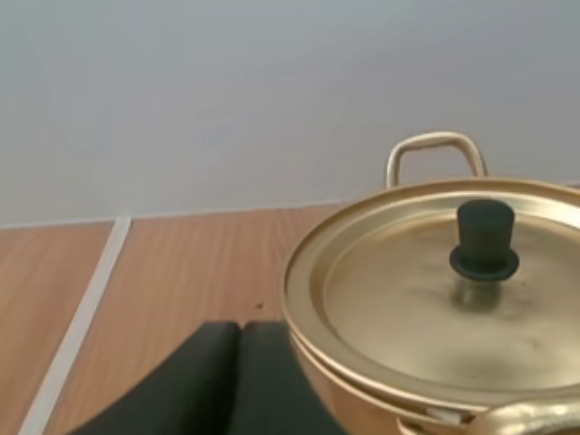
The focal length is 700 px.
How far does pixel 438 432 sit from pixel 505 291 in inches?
2.65

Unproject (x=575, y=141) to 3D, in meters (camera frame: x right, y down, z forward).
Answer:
(0.201, -0.054, 0.479)

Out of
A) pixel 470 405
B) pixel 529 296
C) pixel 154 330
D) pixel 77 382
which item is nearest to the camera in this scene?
pixel 470 405

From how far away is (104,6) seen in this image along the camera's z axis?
439mm

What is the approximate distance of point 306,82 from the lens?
18.21 inches

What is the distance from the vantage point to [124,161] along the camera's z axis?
49.5 centimetres

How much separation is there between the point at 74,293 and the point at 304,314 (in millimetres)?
210

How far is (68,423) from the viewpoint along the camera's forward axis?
13.28 inches

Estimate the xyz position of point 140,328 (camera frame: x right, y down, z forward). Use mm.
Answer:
(-84, 62, 399)

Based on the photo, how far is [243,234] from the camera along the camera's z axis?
0.48 m

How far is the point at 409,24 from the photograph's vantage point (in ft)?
1.44

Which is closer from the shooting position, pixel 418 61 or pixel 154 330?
pixel 154 330

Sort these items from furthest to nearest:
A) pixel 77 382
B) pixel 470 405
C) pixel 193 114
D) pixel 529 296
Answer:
pixel 193 114 > pixel 77 382 > pixel 529 296 > pixel 470 405

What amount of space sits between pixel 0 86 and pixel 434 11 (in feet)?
0.96

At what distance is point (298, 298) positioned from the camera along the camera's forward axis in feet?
0.95

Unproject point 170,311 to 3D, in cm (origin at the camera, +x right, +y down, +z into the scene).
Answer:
(-6.9, 5.4, 41.1)

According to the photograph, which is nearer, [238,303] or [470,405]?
[470,405]

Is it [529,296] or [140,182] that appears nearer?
[529,296]

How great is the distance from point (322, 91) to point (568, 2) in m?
0.17

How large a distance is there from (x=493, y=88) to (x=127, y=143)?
0.26 m

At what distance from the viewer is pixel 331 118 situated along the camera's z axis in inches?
18.71

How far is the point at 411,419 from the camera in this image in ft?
0.78

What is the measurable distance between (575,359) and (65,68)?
36.5cm
